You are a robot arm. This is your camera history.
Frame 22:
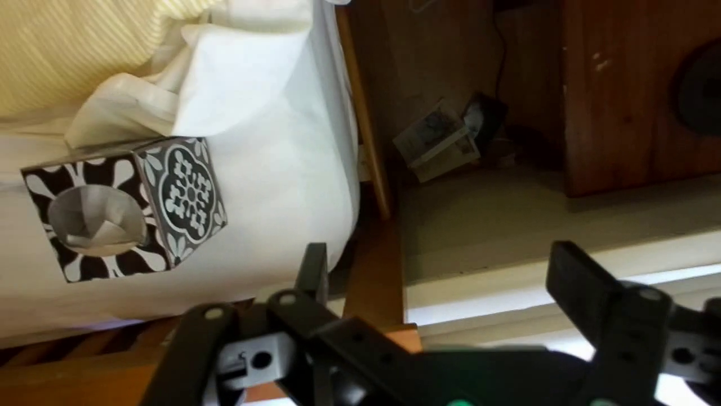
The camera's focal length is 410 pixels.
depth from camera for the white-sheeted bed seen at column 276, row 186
49.4 cm
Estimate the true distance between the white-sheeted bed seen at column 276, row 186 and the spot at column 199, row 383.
42.1 cm
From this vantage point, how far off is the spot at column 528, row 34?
114.9 cm
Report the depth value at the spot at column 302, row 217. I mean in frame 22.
51.1 cm
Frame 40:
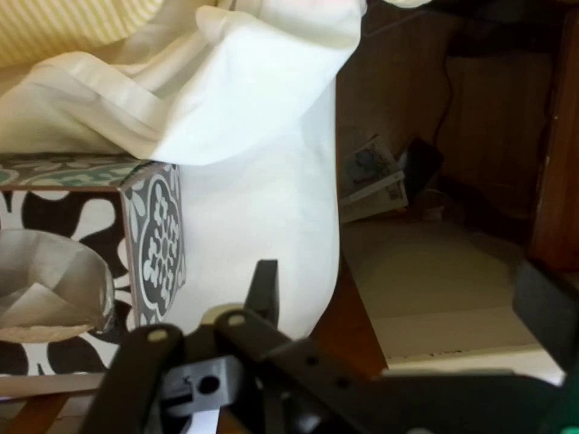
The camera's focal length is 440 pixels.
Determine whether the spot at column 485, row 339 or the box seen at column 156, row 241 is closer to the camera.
the box seen at column 156, row 241
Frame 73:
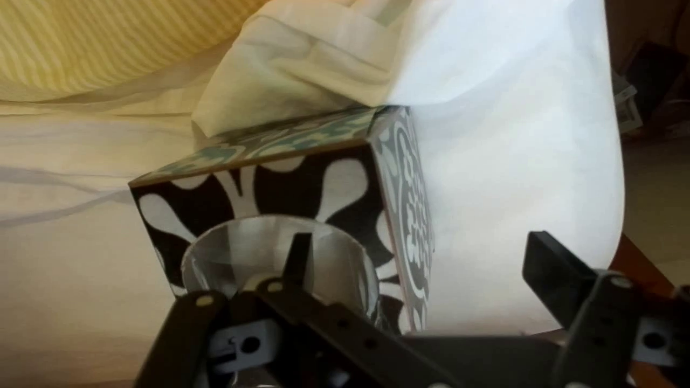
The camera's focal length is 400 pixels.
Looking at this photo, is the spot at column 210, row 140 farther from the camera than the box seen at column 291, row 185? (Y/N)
Y
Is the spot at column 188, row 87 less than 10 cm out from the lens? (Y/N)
N
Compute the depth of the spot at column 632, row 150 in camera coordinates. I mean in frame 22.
74.0 cm
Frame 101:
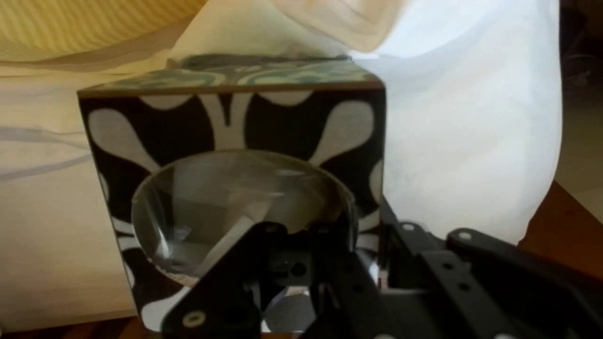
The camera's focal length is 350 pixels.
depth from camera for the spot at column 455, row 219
30.6 cm
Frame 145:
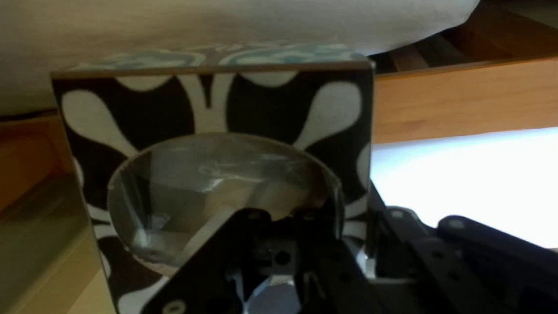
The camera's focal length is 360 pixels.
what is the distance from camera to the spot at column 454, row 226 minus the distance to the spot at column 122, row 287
-3.6 cm
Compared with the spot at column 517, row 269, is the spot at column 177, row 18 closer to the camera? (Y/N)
N
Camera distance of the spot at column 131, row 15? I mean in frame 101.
25.2 cm
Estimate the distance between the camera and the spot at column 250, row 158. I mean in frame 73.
15.8 cm
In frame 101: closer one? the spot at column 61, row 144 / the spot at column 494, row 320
the spot at column 494, row 320
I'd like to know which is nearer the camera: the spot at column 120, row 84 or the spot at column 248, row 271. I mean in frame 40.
the spot at column 120, row 84
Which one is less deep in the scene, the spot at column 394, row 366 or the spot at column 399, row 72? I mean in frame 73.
the spot at column 394, row 366
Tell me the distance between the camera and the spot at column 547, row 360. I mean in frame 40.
58.1 cm
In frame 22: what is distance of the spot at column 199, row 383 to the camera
8.3 cm
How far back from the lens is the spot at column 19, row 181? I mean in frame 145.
36.7 cm
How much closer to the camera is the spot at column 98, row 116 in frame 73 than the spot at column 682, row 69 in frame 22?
38.1 cm
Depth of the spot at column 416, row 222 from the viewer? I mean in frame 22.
98.5 cm
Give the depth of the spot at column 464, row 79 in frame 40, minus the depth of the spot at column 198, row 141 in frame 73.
89.1 cm
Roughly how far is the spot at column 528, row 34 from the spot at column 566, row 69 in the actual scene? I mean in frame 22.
51.9 cm
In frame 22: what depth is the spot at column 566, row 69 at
70.3 cm
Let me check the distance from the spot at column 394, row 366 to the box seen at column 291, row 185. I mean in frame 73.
9.2 cm
